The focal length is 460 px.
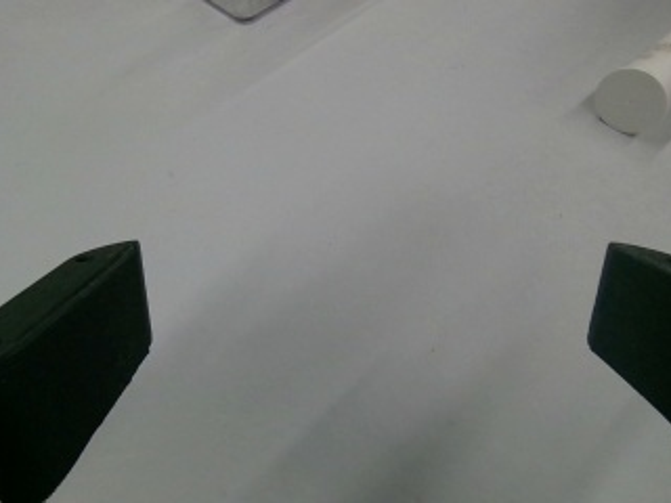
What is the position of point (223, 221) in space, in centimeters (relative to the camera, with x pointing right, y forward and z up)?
(-4.5, 18.3, 1.2)

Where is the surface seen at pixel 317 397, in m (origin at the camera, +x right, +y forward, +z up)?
(-0.006, 0.144, -0.046)

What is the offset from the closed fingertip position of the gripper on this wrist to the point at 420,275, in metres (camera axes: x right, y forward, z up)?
(0.020, 0.050, -0.002)

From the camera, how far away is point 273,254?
0.566 feet

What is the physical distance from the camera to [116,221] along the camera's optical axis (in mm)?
187

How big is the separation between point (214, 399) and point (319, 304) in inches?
1.83

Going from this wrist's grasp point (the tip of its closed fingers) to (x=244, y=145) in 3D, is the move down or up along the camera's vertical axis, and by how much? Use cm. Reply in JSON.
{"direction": "up", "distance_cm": 5.4}

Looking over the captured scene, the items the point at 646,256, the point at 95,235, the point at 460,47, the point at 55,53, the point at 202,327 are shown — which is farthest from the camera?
the point at 55,53

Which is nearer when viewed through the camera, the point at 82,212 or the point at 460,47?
the point at 82,212

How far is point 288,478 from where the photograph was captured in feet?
0.43

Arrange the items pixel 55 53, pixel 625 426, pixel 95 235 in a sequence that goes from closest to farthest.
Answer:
pixel 625 426, pixel 95 235, pixel 55 53

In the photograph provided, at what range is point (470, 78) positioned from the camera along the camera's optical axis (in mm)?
212

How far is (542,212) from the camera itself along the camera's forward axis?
17.1 cm

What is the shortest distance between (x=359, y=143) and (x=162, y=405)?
128 millimetres

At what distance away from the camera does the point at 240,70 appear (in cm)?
23.1

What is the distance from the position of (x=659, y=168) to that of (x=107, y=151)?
0.767 ft

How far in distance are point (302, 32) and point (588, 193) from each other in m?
0.16

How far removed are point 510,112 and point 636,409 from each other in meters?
0.13

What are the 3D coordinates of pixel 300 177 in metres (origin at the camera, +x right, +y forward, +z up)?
(-0.015, 0.191, 0.031)

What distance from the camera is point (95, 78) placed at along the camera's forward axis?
0.24m

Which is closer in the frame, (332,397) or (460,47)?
(332,397)

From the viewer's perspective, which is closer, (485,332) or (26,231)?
(485,332)

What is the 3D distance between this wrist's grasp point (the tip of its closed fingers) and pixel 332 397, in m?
0.05

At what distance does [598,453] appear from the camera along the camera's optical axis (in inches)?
5.00

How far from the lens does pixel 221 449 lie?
5.44 inches

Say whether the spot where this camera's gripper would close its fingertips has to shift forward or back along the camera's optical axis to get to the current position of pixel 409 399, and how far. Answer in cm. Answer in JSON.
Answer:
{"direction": "forward", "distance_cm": 2.8}

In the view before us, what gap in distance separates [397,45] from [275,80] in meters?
0.06
